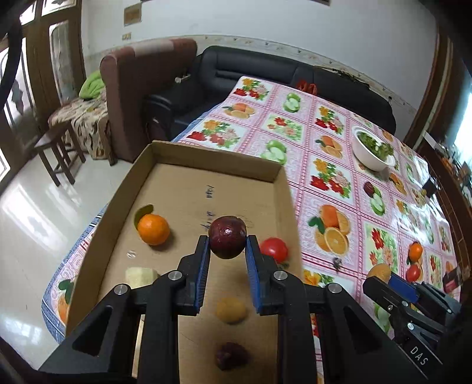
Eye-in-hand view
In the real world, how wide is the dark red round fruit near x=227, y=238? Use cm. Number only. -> 2.4
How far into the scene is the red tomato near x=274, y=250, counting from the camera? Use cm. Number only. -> 17.6
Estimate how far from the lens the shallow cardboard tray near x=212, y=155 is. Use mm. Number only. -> 259
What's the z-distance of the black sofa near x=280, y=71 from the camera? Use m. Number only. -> 1.152
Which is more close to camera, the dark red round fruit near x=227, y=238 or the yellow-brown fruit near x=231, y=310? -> dark red round fruit
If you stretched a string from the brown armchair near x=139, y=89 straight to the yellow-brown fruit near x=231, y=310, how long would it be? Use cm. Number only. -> 136.7
